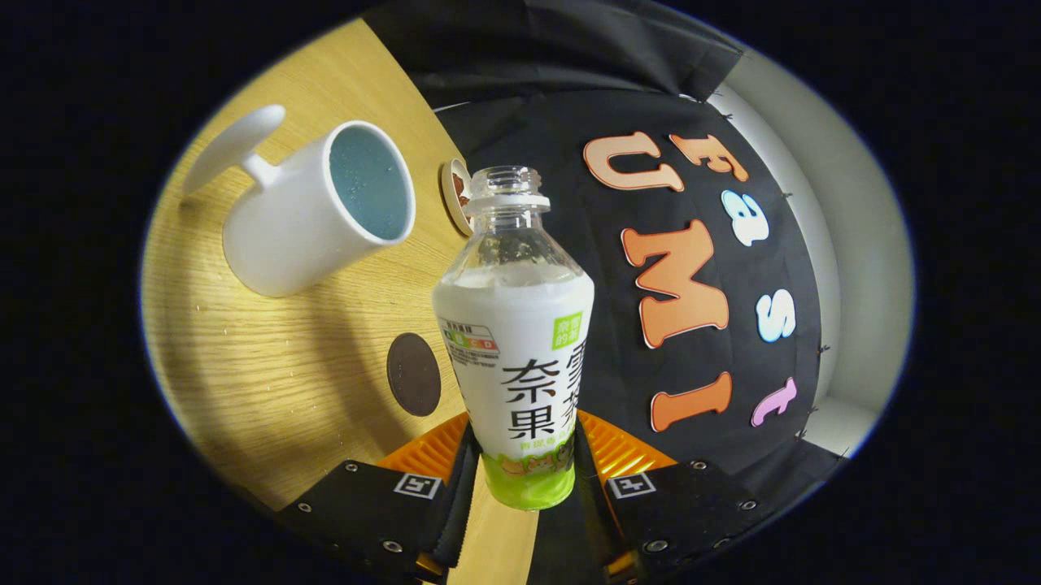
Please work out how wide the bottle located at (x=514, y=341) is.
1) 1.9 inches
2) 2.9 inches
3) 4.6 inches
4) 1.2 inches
1) 1.9 inches
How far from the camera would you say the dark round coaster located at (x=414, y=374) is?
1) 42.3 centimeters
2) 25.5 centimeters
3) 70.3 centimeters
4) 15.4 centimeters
2) 25.5 centimeters
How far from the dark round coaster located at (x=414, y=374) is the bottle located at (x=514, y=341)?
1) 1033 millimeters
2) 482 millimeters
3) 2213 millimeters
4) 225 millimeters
4) 225 millimeters
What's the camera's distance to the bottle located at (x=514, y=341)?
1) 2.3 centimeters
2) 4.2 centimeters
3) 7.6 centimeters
3) 7.6 centimeters
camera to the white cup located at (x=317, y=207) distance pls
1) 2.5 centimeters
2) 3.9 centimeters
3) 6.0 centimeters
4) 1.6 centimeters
3) 6.0 centimeters
